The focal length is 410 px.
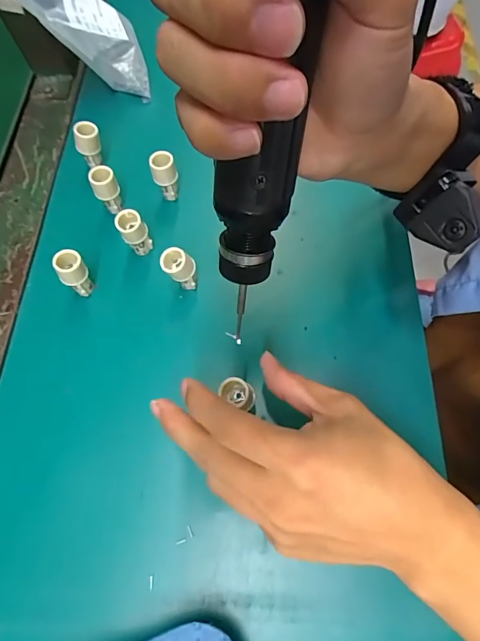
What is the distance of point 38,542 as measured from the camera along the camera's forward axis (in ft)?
0.823

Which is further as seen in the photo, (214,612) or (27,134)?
(27,134)

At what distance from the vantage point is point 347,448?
0.184 metres

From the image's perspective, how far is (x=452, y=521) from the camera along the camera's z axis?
0.184m

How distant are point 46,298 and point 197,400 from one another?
0.595 ft

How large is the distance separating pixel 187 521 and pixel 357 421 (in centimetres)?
13.0

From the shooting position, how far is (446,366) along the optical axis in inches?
13.82

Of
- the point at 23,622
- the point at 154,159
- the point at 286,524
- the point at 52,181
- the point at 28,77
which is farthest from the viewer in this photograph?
the point at 28,77

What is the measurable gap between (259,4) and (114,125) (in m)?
0.322

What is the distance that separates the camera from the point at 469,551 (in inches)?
7.10

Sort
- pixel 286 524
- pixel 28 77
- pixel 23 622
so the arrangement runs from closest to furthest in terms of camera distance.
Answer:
1. pixel 286 524
2. pixel 23 622
3. pixel 28 77

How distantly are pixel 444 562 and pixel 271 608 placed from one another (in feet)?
0.350

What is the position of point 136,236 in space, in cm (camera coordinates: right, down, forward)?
(-7.8, -6.4, 30.5)

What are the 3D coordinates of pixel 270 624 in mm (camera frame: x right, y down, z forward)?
(17, 172, 233)

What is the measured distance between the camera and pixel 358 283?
1.066 feet

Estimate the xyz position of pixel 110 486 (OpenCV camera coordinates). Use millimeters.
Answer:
(-84, 108, 266)

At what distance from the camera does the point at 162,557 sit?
24.7 cm

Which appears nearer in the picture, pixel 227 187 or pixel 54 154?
pixel 227 187

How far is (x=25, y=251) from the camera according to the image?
333 mm

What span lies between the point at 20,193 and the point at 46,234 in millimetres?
56

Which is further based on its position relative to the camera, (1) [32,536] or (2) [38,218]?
(2) [38,218]

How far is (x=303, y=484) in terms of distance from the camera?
0.173 metres

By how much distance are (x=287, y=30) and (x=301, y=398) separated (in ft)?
0.536
